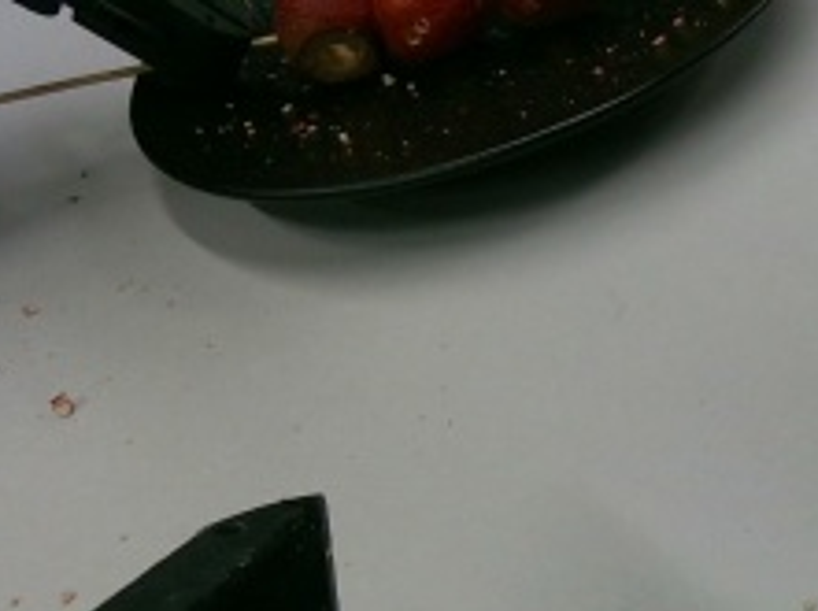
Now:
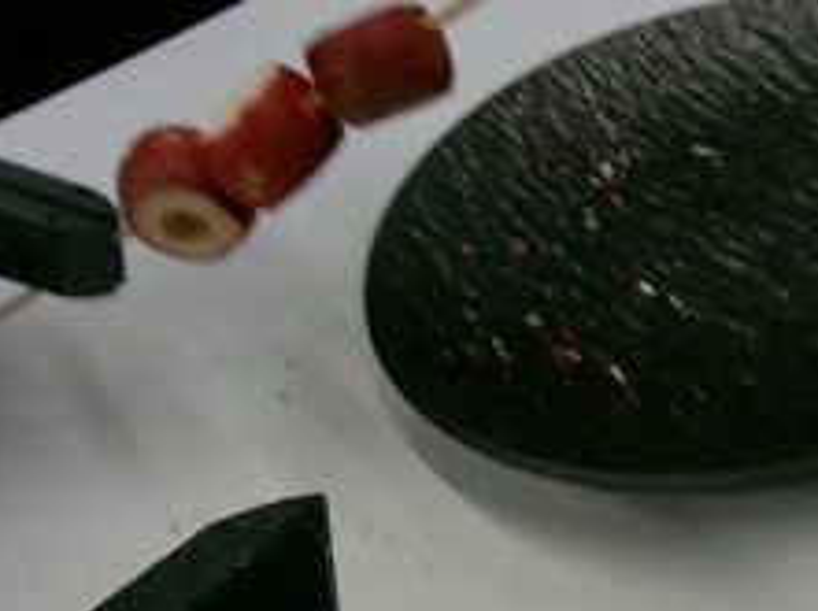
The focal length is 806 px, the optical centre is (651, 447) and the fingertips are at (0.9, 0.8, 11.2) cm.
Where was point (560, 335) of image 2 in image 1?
[305, 116]
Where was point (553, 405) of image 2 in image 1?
[281, 159]
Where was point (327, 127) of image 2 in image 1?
out of view
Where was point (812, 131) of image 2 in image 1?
out of view
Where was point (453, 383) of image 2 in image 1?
[198, 148]
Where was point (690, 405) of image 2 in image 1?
[398, 151]
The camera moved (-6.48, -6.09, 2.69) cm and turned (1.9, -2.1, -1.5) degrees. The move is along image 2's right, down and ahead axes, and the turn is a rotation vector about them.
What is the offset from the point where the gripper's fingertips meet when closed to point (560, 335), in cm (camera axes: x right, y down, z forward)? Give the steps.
In image 1: (305, 116)
Lens distortion: small
With the camera's turn undone = (305, 116) rotated by (-1.9, 2.1, 1.5) degrees = (352, 143)
Shift in x = 352 - 560 = -208 px
Pixels from centre = 352 - 651 = -299 px
Depth = (focal length * move right - pixels from centre * move ahead) / shift = (806 * (-6.48) - (-299) * 2.69) / (-208) = (-5222.88 - (-804.31)) / (-208) = -4418.57 / (-208) = 21.2 cm
Right of the camera = (x - centre x) * depth / focal length = (560 - 651) * 21.2 / 806 = -2.4 cm
Down from the camera = (y - centre y) * depth / focal length = (335 - 447) * 21.2 / 806 = -2.9 cm
Offset = (right, down, depth) - fingertips = (-2.4, -2.9, 21.2) - (0.9, 0.8, 11.2) = (-3.3, -3.7, 10.0) cm
Is that point where the fingertips would close? no
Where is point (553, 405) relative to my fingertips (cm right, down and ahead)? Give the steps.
In image 1: (281, 159)
Lens distortion: small
With the camera's turn undone = (281, 159) rotated by (-1.9, 2.1, 1.5) degrees = (327, 184)
Shift in x = 327 - 553 = -226 px
Pixels from centre = 327 - 651 = -324 px
Depth = (focal length * move right - pixels from centre * move ahead) / shift = (806 * (-6.48) - (-324) * 2.69) / (-226) = (-5222.88 - (-871.56)) / (-226) = -4351.32 / (-226) = 19.3 cm
Right of the camera = (x - centre x) * depth / focal length = (553 - 651) * 19.3 / 806 = -2.3 cm
Down from the camera = (y - centre y) * depth / focal length = (405 - 447) * 19.3 / 806 = -1.0 cm
Offset = (right, down, depth) - fingertips = (-2.3, -1.0, 19.3) - (0.9, 0.8, 11.2) = (-3.2, -1.8, 8.1) cm
Is that point where the fingertips would close? no
